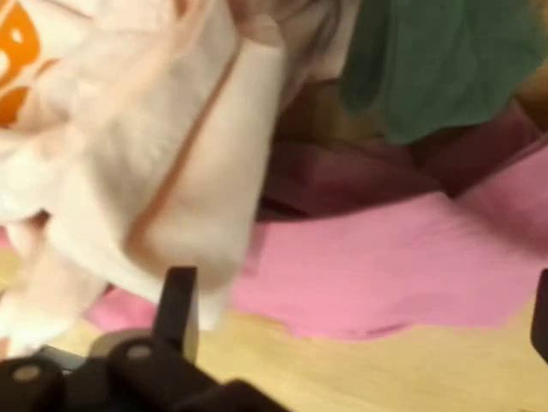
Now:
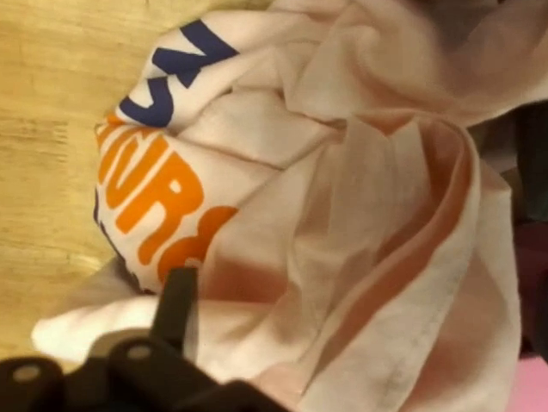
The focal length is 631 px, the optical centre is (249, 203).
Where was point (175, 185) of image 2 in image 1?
[16, 35]
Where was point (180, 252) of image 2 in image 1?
[14, 100]
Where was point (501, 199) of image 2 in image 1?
[261, 53]
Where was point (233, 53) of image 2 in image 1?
out of view
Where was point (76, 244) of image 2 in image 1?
out of view
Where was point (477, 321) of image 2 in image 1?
[216, 162]
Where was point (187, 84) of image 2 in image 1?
out of view
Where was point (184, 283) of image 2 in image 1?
on the gripper
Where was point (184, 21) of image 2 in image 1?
out of view
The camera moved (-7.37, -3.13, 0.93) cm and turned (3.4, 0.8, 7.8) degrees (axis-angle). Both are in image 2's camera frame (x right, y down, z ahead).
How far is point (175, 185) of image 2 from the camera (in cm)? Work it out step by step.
Same point in image 1: (16, 35)
Lens distortion: small
Without the rotation = (16, 35) rotated by (-3.4, -0.8, -7.8) degrees = (-9, 107)
Parallax in x = -9 - 175 = -184 px
Pixels from centre = -9 - 249 = -258 px
Depth = (focal length * move right - pixels from centre * move ahead) / parallax = (631 * (-7.37) - (-258) * 0.93) / (-184) = (-4650.47 - (-239.94)) / (-184) = -4410.53 / (-184) = 24.0 cm
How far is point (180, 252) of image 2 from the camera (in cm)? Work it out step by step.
Same point in image 1: (14, 100)
Lens distortion: small
Without the rotation = (14, 100) rotated by (-3.4, -0.8, -7.8) degrees = (-4, 171)
Parallax in x = -4 - 180 = -184 px
Pixels from centre = -4 - 249 = -253 px
Depth = (focal length * move right - pixels from centre * move ahead) / parallax = (631 * (-7.37) - (-253) * 0.93) / (-184) = (-4650.47 - (-235.29)) / (-184) = -4415.18 / (-184) = 24.0 cm
